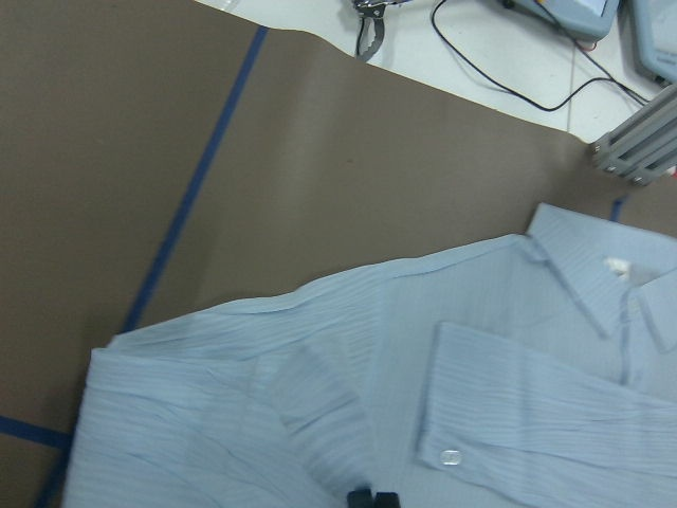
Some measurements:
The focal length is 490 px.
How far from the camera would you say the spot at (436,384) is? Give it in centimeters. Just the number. 40.1
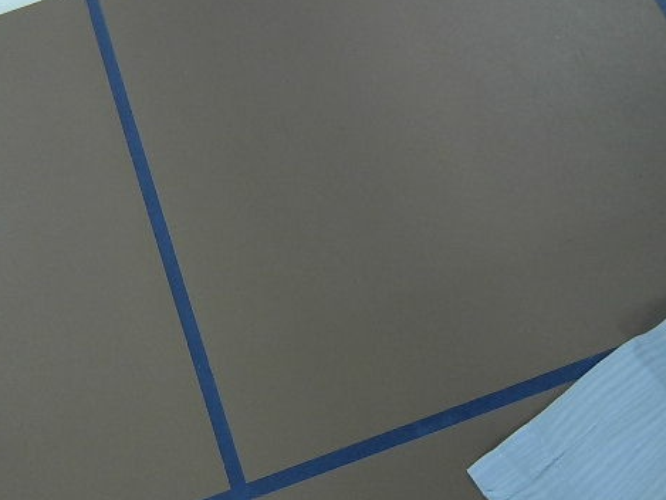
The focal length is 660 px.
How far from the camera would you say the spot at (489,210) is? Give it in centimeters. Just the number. 45.5
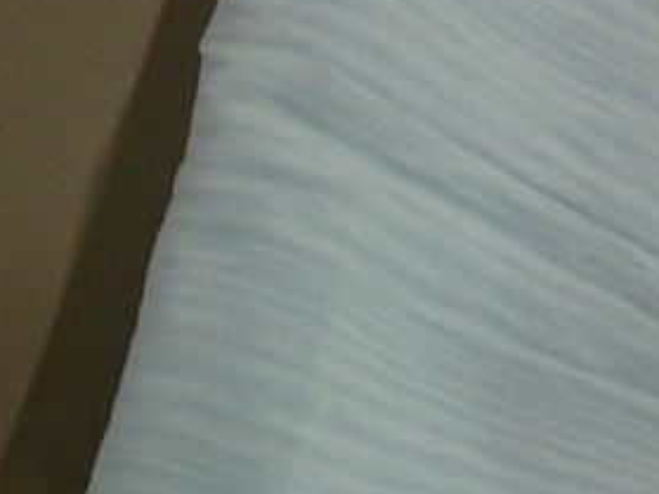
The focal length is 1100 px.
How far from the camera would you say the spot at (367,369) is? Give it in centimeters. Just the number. 19.0
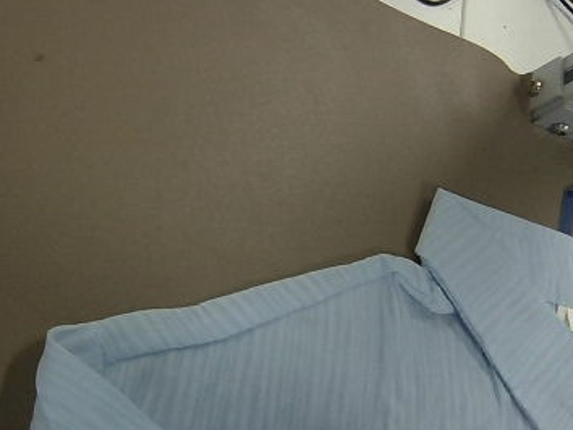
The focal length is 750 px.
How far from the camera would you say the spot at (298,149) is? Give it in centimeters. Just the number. 33.6
